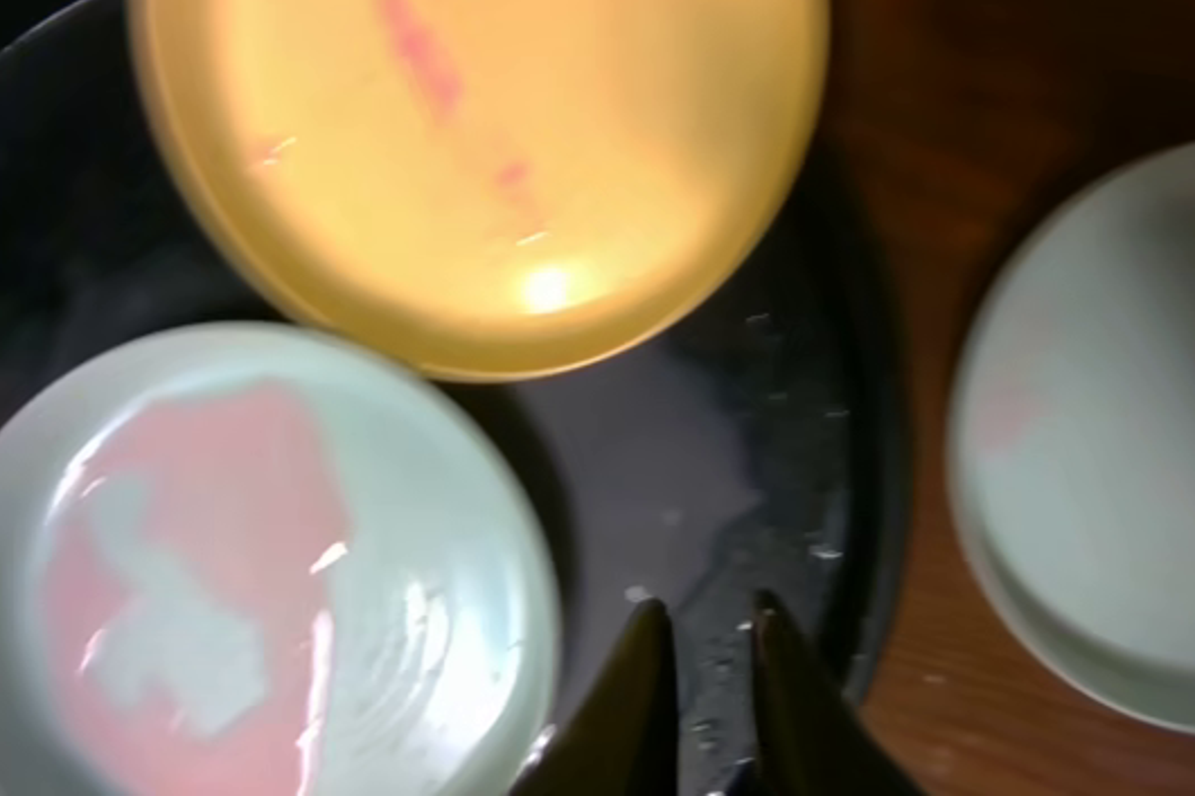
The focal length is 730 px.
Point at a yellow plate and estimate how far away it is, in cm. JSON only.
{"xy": [483, 163], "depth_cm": 23.0}
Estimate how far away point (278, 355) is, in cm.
23.3
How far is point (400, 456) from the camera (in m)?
0.235
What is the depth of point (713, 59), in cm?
22.9
